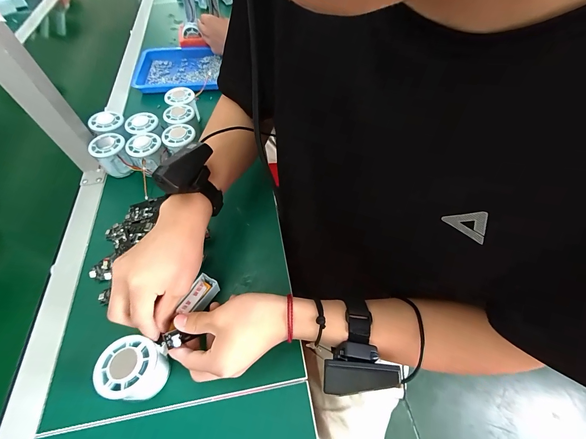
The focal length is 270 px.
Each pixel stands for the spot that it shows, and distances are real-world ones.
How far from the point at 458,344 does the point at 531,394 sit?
3.696 ft

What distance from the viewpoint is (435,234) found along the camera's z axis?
25.7cm

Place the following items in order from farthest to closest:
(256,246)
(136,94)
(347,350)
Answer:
(136,94)
(256,246)
(347,350)

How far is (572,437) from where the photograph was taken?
890 millimetres

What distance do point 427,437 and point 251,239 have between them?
0.949 metres

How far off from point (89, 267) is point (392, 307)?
422mm

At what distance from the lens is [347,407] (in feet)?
1.393

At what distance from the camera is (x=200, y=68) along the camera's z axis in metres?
0.690

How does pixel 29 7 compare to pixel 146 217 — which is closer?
pixel 146 217

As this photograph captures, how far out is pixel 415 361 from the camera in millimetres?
258

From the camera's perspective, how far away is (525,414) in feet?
3.029

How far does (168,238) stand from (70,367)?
21.0 centimetres

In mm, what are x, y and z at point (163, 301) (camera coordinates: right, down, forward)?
(-140, 89, 290)

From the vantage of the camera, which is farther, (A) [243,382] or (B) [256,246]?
(B) [256,246]

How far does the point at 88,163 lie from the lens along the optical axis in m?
0.484

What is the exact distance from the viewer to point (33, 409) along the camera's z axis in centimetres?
31.4

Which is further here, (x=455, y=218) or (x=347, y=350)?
(x=347, y=350)

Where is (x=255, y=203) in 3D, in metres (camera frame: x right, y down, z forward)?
(-0.065, -0.027, 0.462)

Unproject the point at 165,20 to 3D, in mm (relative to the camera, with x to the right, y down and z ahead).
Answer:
(-421, -659, 883)

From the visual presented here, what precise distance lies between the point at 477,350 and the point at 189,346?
0.300 metres

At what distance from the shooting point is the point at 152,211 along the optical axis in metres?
0.429

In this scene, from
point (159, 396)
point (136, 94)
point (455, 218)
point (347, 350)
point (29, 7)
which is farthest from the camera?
point (29, 7)

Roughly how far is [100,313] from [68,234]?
0.525 ft
